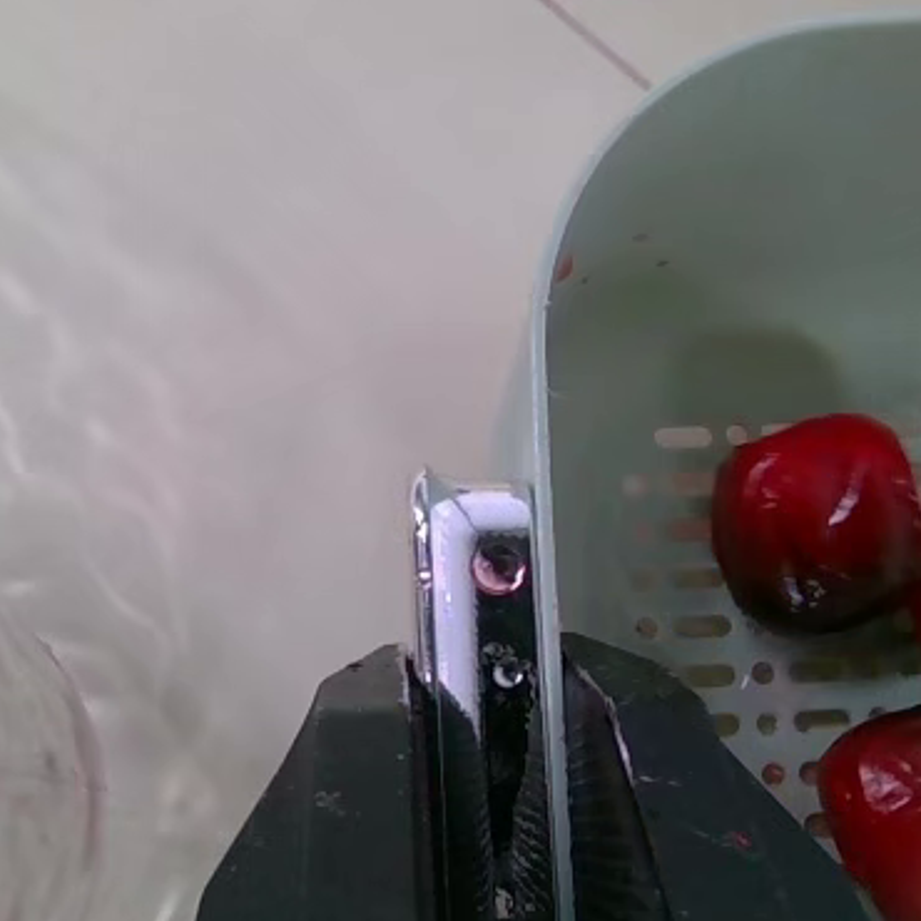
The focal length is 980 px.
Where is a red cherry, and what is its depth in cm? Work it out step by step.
Position in the image: (817, 504)
Endpoints: (717, 560), (918, 493)
Span in the image = sqrt((918 - 717)^2 + (560 - 493)^2) = 212 px
Actual span: about 2.6 cm
Distance = focal length * actual span / span in the image = 980 * 2.6 / 212 = 12.0 cm
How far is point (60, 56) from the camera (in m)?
0.183
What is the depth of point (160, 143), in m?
0.178
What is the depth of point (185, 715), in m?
0.152
